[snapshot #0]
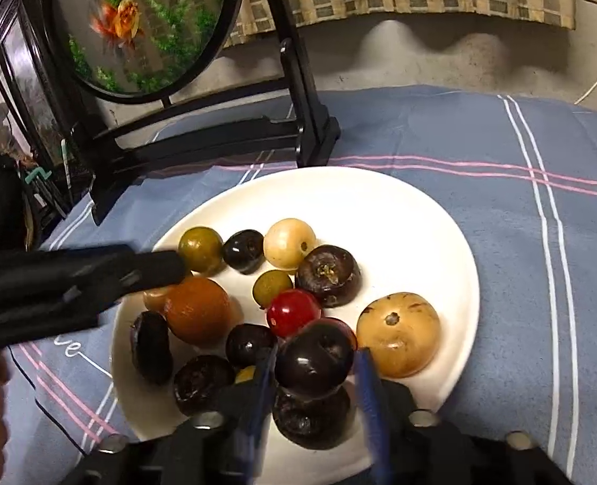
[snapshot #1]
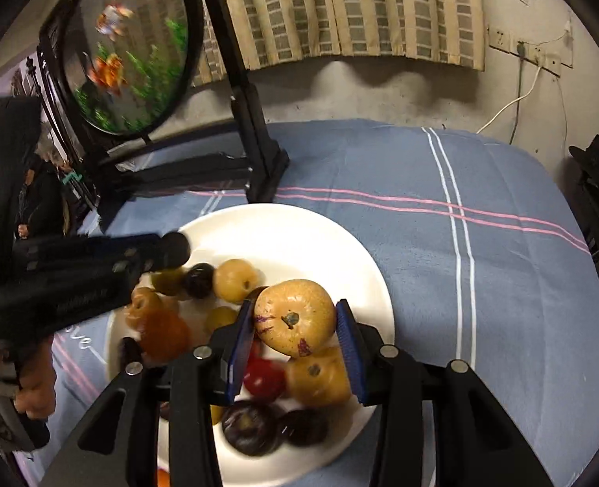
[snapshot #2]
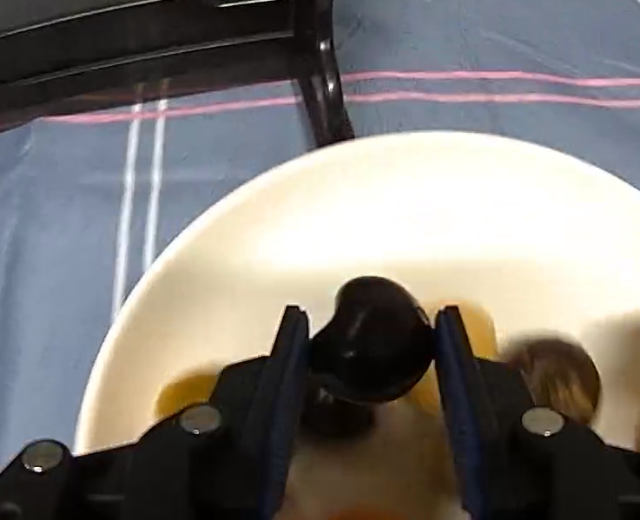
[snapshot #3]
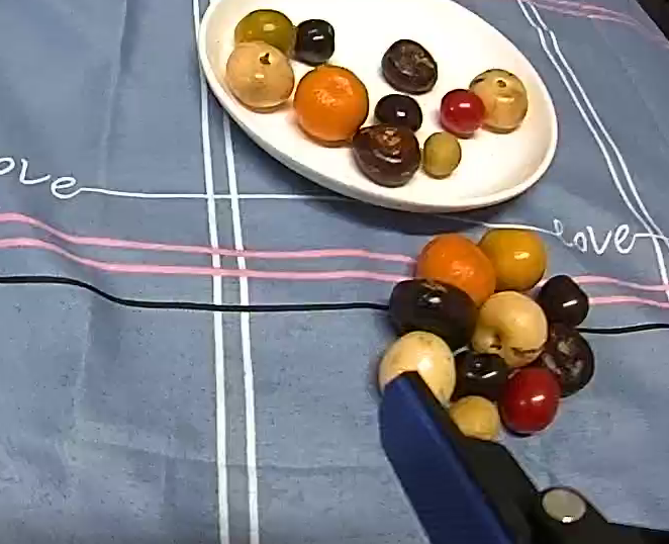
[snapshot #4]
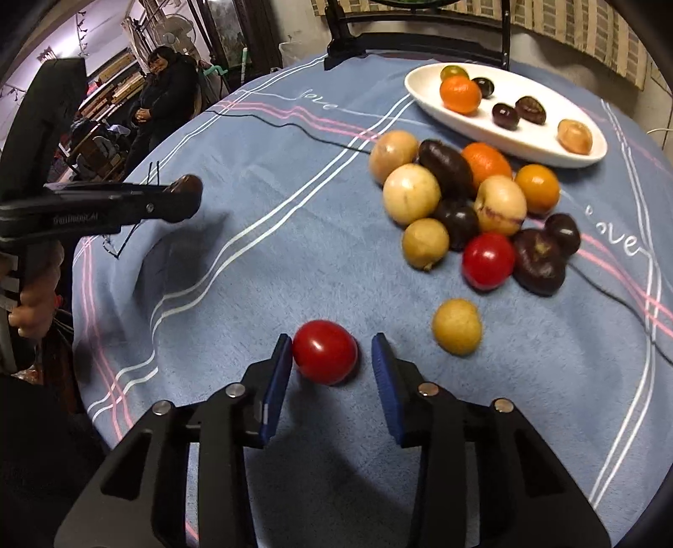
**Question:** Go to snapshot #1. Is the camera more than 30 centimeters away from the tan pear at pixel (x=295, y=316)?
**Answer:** no

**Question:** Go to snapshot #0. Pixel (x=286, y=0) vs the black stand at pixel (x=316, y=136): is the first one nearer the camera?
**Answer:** yes

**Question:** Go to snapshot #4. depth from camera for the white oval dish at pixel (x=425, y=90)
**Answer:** 24.3 centimeters

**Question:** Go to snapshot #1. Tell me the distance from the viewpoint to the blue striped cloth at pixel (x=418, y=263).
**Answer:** 18.9 centimeters

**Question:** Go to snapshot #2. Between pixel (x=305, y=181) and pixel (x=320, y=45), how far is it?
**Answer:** 5.7 centimeters

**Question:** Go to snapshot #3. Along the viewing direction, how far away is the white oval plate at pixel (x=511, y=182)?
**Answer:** 38.8 centimeters

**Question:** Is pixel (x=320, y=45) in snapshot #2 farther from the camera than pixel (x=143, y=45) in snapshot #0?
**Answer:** no

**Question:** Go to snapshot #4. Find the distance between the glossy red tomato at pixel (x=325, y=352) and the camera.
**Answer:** 11.2 centimeters

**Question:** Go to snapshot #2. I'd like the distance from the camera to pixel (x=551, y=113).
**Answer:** 23.6 centimeters

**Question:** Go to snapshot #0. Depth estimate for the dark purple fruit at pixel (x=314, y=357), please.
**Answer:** 11.2 centimeters

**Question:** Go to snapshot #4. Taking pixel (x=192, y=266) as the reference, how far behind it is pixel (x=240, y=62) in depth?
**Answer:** 96.2 centimeters

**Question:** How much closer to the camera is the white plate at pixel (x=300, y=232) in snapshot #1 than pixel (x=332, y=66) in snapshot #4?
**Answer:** 17.2 centimeters

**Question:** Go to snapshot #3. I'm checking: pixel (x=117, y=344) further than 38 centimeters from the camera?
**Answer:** no

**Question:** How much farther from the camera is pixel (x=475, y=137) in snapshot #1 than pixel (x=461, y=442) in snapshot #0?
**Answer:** 23.3 centimeters

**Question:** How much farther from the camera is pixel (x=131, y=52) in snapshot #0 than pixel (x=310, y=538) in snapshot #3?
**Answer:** 5.2 centimeters

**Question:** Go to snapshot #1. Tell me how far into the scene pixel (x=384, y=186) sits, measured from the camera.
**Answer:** 25.8 centimeters

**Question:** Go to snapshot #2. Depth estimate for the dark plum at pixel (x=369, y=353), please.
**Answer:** 11.8 centimeters

